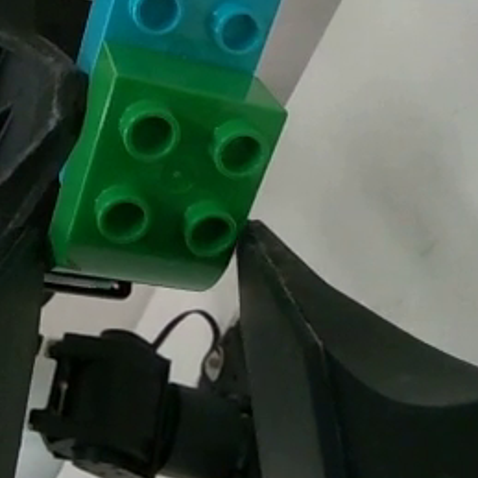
(1) Looking at the picture, what's the actual width of the green brick, in centimetres? Tell me briefly.
Solution: 3 cm
